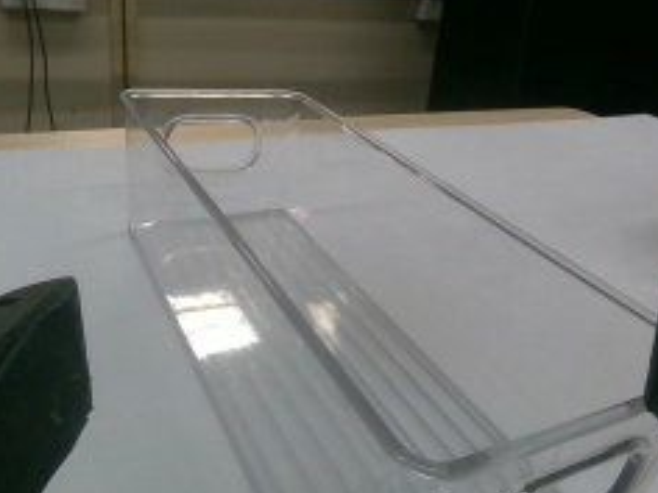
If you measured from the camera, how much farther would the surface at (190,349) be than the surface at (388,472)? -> about 0.140 m
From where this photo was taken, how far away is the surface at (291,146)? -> about 0.344 m
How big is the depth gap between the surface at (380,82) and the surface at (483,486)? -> about 1.847 m
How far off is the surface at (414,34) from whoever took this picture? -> about 1.948 m
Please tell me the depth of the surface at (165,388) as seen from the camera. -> about 0.234 m
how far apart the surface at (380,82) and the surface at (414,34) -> about 0.180 m
